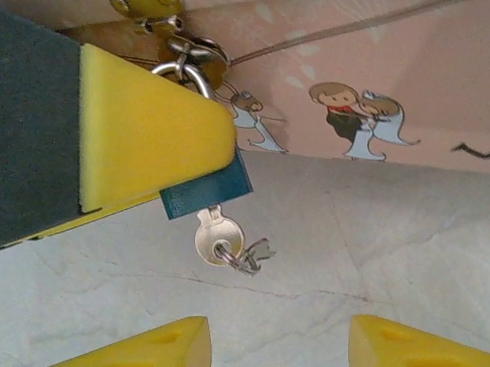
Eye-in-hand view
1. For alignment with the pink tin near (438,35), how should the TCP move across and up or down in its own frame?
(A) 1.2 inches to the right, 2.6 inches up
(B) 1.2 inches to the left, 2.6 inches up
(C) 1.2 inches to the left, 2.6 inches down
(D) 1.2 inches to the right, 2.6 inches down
A
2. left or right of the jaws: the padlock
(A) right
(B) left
B
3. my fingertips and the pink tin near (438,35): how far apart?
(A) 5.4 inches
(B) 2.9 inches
B
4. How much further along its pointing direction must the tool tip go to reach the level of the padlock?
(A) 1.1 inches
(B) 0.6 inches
A
